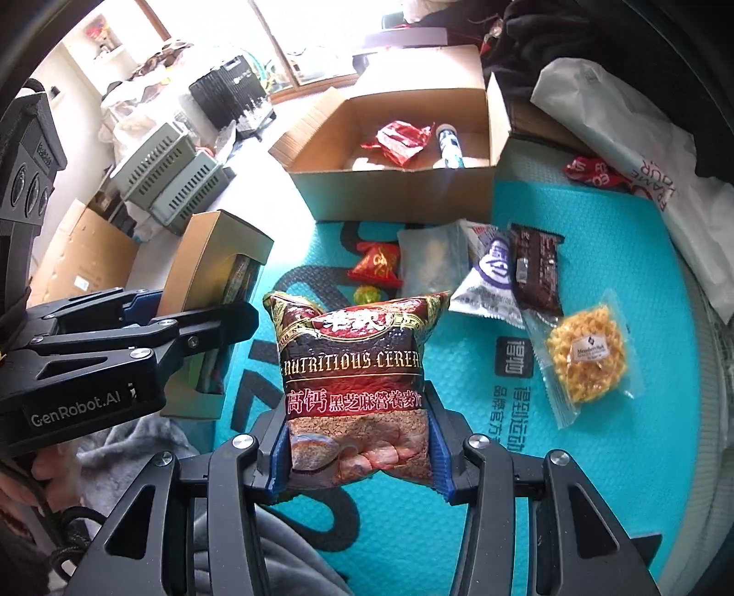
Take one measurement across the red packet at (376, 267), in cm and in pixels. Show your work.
True size ≈ 4.5 cm
Edge pixels: (373, 285), (381, 242)
Size in pixels = √((381 − 373)² + (285 − 242)²) = 44 px
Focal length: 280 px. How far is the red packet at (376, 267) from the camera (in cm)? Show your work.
Distance from the camera = focal length × true size ÷ size in pixels = 280 × 4.5 ÷ 44 = 28.6 cm
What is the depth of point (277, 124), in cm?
158.7
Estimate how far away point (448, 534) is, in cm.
17.4
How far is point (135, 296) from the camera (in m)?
0.119
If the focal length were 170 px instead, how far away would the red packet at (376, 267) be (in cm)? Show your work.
Distance from the camera = focal length × true size ÷ size in pixels = 170 × 4.5 ÷ 44 = 17.4 cm
